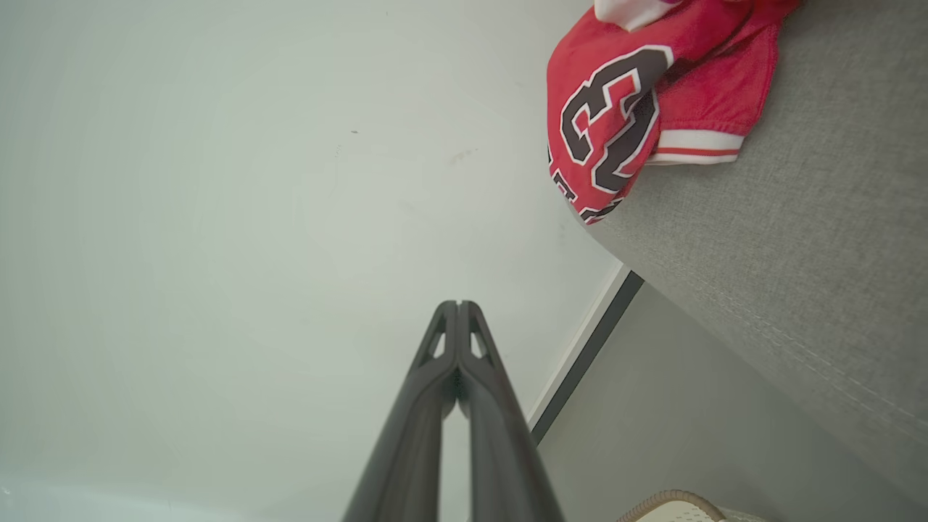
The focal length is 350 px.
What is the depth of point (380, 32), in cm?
48.1
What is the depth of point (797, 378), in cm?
17.1
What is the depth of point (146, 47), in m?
0.459
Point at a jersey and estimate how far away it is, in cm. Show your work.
Location: (658, 88)
Edges: (547, 112), (760, 112)
Size in pixels = 760 - 547 = 213 px
Physical size ≈ 12.0 cm
Distance = focal length · physical size / size in pixels = 350 · 12.0 / 213 = 19.7 cm
